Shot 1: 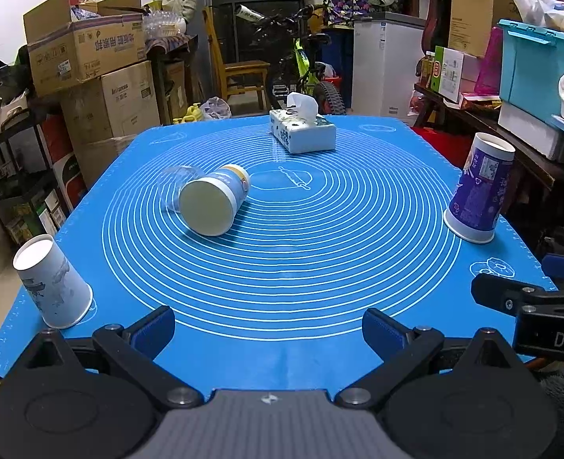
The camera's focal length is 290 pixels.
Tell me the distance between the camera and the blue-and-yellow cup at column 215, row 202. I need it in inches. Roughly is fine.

12 inches

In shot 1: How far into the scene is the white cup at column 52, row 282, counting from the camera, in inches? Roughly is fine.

8 inches

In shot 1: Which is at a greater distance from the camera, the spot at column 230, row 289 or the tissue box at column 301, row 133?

The tissue box at column 301, row 133

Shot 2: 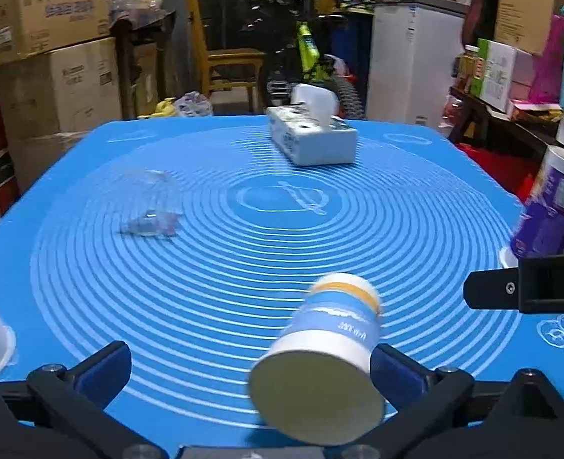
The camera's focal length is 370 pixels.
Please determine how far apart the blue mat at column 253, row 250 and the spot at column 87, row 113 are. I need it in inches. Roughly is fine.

39 inches

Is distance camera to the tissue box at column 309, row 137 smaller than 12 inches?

No

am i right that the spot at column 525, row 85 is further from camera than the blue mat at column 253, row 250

Yes

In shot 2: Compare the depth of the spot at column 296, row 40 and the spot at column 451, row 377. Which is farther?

The spot at column 296, row 40

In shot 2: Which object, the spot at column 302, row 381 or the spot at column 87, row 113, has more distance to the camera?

The spot at column 87, row 113

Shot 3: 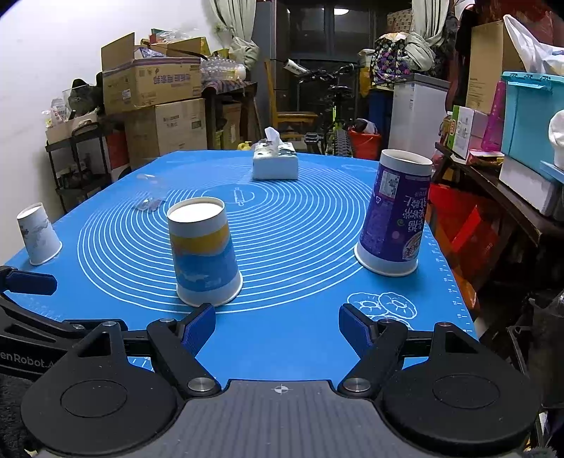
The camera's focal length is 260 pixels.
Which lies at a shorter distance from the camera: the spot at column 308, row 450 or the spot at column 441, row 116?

The spot at column 308, row 450

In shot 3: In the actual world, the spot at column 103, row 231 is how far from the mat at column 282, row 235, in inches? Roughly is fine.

11 inches

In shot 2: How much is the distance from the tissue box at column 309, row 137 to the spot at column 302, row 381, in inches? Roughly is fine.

14 inches

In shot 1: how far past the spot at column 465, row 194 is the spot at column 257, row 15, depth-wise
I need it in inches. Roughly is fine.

37 inches

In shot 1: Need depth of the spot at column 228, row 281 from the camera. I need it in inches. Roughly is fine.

11 inches

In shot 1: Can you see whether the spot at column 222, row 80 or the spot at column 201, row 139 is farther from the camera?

The spot at column 222, row 80

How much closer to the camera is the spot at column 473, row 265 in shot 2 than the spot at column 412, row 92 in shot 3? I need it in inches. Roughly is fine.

33 inches

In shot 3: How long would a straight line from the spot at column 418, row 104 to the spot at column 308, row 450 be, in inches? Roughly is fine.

62 inches

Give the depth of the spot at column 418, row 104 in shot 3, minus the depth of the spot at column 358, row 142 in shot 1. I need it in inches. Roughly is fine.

23 inches

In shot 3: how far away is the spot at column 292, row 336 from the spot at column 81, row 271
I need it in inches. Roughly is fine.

11 inches

